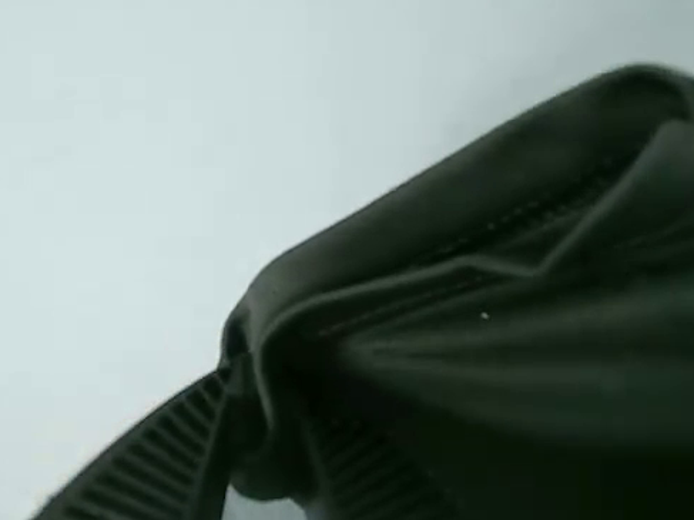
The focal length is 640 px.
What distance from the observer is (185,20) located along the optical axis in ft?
0.999

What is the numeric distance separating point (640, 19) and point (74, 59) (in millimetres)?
267

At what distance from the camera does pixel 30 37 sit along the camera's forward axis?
1.015ft

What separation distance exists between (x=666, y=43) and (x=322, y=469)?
0.284 m

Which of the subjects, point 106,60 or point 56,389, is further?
point 56,389

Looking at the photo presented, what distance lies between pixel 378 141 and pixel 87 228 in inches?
6.17

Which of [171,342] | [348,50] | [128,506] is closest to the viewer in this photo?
[128,506]

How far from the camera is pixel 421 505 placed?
92mm

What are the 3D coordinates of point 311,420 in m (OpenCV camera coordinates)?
(-0.006, 0.028, 0.112)

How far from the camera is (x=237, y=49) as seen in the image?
0.307 m

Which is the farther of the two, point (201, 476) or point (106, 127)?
point (106, 127)

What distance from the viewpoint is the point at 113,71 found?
0.311 metres

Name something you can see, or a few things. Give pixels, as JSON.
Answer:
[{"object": "shirt", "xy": [533, 346]}]

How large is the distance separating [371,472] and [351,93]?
24.1cm

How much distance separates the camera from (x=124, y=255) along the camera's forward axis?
1.083 ft

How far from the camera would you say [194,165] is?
12.60 inches

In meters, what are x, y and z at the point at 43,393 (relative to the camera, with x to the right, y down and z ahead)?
(-0.167, 0.074, 0.344)

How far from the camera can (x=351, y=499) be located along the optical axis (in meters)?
0.093
